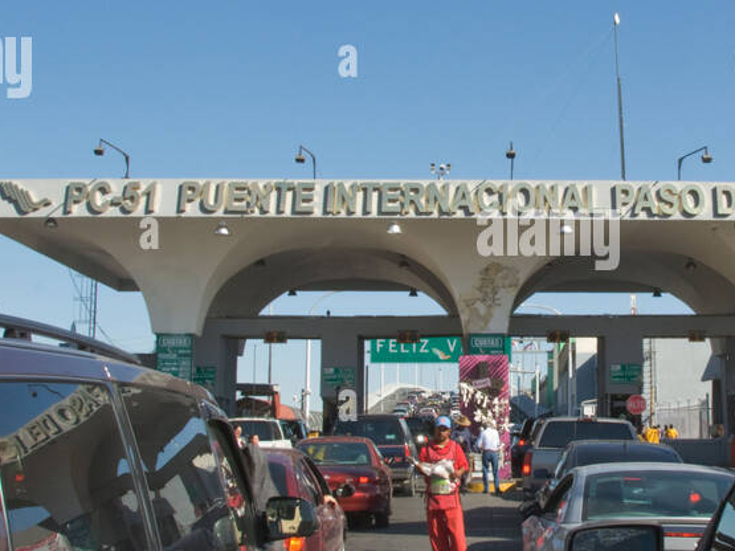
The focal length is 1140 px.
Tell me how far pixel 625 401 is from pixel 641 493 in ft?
108

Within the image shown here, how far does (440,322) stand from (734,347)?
406 inches

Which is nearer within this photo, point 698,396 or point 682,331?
point 682,331

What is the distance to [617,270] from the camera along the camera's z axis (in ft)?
130

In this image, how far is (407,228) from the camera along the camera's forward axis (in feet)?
107

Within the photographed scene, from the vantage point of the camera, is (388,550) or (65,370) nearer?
(65,370)

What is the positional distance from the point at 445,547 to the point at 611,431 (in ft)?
26.4

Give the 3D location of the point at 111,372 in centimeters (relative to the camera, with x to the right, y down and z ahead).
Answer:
(-69, 27, 330)

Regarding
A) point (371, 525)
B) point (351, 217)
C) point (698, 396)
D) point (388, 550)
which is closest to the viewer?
point (388, 550)

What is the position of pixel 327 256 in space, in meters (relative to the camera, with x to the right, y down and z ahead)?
(-1.28, -0.65, 39.69)

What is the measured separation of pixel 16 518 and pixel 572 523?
258 inches

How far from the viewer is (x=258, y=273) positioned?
4083 cm

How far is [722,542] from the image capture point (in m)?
3.14

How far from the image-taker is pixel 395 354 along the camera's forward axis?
40.5m

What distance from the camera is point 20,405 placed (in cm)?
250

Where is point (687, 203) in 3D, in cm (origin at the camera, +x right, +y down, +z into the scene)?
(851, -194, 2942)

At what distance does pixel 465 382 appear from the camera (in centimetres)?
3322

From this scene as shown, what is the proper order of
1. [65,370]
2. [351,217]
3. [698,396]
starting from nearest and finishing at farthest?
[65,370], [351,217], [698,396]

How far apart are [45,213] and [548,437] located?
50.9ft

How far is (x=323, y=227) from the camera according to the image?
33.2 metres

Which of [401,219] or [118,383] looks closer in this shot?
[118,383]

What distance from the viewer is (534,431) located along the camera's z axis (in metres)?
25.3

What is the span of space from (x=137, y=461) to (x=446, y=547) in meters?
11.5
